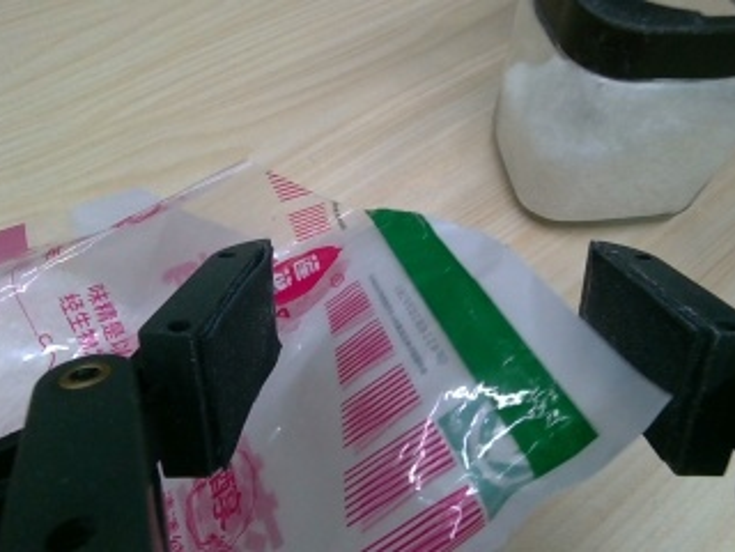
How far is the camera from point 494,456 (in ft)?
0.288

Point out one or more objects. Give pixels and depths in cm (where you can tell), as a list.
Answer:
- jar (625, 139): 15.1 cm
- bag (393, 346)

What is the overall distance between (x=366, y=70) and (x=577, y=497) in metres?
0.207

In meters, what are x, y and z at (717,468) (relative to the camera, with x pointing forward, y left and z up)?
(0.073, -0.054, -0.030)

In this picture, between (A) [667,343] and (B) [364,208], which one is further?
(B) [364,208]

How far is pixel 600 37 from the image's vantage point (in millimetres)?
126

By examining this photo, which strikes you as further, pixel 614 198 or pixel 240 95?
pixel 240 95

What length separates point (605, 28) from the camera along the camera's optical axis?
12.4 cm

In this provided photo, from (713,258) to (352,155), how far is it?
5.83 inches

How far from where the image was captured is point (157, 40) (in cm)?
26.5

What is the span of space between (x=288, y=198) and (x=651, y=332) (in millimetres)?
94

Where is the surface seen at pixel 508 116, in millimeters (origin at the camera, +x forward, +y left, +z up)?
(189, -54, 61)

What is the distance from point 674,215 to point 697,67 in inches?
3.15

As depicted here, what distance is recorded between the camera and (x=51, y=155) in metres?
0.217

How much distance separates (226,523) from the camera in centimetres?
10.7

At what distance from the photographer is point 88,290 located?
12.6 centimetres

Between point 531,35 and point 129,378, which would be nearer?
point 129,378

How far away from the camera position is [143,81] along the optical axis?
24.5cm
